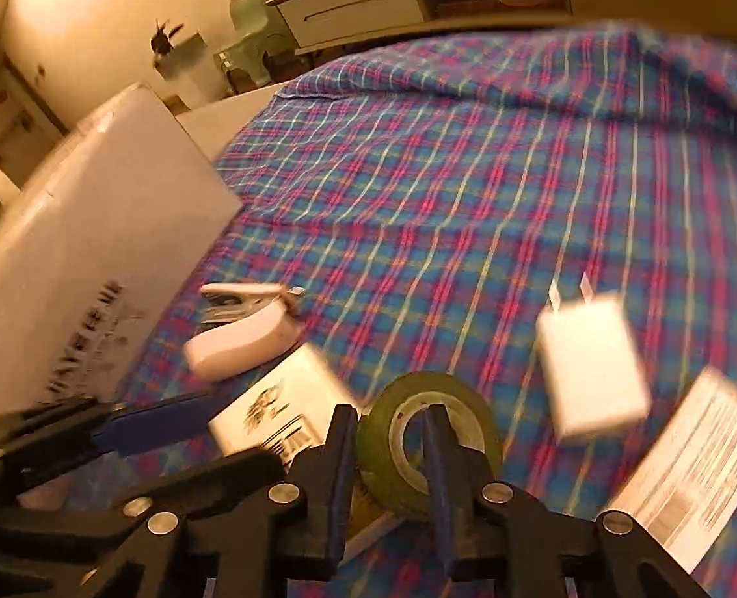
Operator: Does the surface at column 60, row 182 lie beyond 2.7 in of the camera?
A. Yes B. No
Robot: A
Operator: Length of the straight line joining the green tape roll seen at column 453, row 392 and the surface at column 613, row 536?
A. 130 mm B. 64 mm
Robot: B
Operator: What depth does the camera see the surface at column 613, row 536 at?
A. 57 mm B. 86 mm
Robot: A
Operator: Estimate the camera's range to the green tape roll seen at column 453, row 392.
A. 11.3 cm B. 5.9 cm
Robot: A
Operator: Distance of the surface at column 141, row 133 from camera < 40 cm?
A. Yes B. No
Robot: A
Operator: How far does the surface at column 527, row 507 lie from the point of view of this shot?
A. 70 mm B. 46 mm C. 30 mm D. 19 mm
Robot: A
